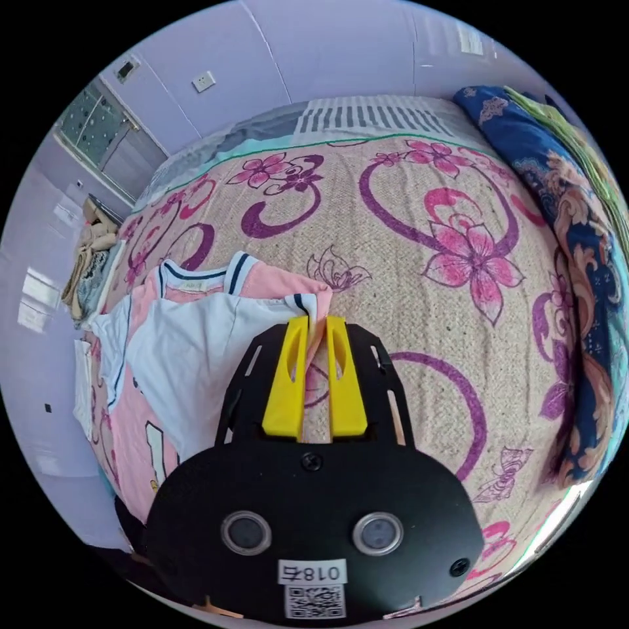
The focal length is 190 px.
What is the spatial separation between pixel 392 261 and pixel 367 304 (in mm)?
64

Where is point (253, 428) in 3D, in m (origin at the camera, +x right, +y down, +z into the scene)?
(-0.022, 0.039, 0.059)

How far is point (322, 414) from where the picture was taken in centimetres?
17.8

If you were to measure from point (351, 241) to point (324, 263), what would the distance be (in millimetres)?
47

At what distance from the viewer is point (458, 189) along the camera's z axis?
203 mm

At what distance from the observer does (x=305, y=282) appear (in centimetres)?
20.7

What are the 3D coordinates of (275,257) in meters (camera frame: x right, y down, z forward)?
(-0.052, -0.087, 0.241)

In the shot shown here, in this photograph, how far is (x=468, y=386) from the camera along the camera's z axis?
15.0 cm

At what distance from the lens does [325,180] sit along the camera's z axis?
27.2cm

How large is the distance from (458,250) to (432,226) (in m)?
0.048

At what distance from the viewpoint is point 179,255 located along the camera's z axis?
0.301 m

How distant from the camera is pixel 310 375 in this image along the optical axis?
7.52 inches

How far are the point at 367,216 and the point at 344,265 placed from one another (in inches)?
3.50

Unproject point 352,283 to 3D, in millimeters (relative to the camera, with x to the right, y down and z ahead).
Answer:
(45, -44, 207)

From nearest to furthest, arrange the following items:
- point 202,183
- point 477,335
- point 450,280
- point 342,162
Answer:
point 477,335 → point 450,280 → point 342,162 → point 202,183

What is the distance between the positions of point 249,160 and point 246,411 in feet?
1.845

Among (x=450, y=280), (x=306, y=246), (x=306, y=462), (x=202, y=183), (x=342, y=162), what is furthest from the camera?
(x=202, y=183)

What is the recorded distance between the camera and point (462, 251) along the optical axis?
18.4cm

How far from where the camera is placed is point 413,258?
0.651 feet

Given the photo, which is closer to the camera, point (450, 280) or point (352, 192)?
point (450, 280)

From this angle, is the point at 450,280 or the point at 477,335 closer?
the point at 477,335

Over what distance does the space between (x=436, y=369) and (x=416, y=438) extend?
0.074m

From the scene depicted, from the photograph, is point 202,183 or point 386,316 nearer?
point 386,316
